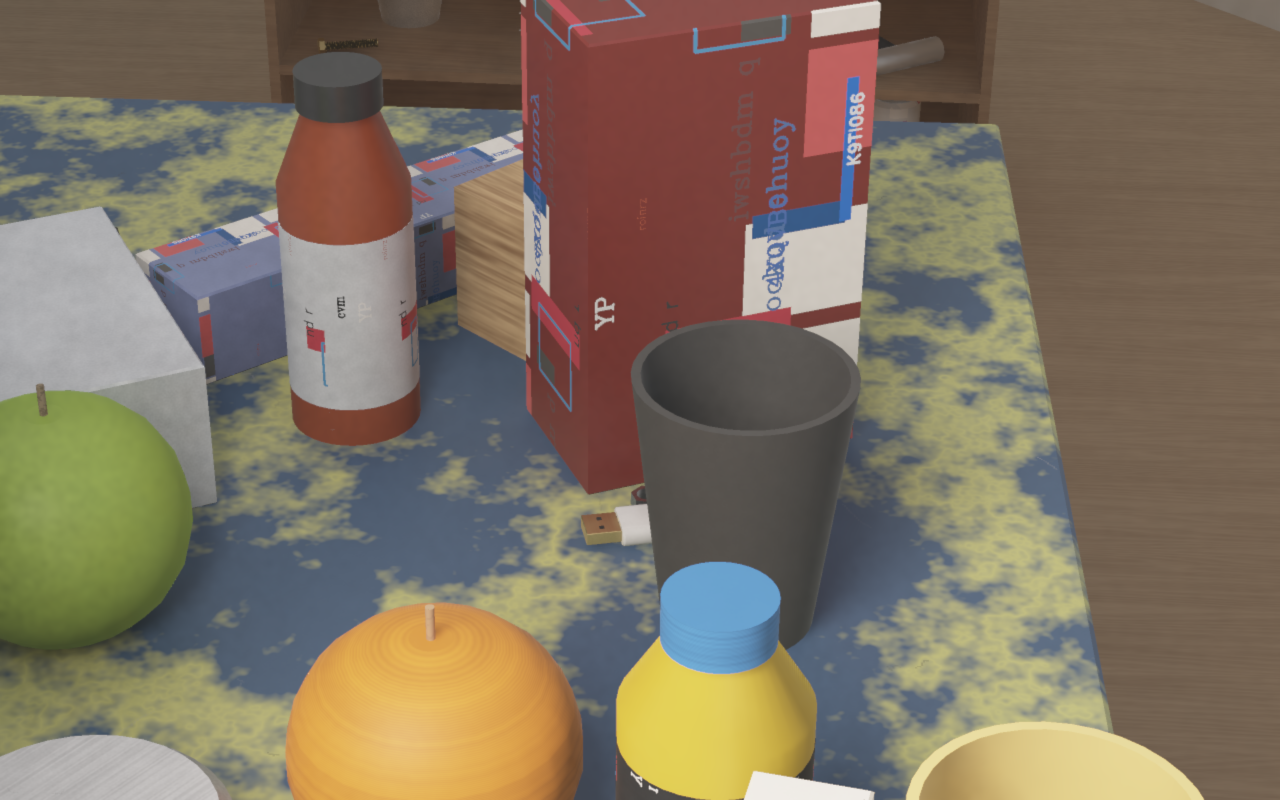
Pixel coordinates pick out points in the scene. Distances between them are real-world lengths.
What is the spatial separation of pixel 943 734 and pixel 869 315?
10.27 inches

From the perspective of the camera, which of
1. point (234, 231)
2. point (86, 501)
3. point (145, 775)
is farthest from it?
point (234, 231)

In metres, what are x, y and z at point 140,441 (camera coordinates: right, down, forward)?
(-0.153, 0.013, 0.750)

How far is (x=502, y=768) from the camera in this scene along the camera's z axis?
637 mm

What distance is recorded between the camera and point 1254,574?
2.161 meters

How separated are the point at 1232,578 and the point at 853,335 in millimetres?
1383

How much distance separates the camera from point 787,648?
2.542 feet

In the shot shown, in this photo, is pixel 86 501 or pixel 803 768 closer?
pixel 803 768

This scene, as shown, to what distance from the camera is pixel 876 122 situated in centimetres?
111.9

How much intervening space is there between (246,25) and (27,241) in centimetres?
238.4

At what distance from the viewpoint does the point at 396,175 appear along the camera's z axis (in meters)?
0.837

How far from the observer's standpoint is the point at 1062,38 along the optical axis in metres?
3.208

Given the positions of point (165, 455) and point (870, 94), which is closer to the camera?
point (165, 455)

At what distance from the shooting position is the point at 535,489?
85.3cm

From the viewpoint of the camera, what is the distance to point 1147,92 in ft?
10.042

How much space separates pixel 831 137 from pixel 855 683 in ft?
0.603

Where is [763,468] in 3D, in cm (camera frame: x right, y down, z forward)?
(3.6, 2.0, 72.3)
